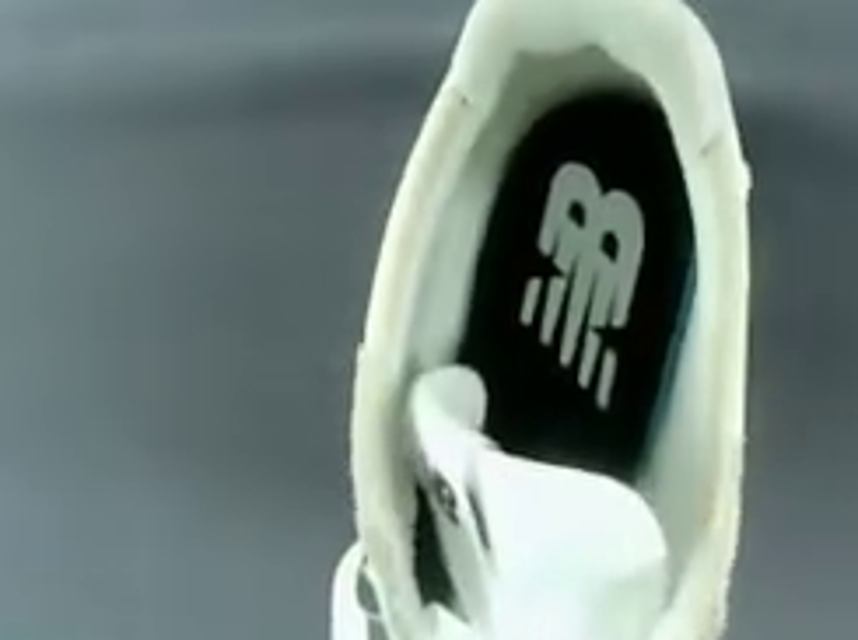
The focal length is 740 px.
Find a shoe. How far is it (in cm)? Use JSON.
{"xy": [551, 365], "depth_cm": 19.5}
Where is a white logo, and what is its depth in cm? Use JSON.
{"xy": [590, 225], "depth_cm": 18.5}
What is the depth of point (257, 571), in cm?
24.4
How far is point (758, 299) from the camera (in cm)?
22.3
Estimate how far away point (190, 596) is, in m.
0.25
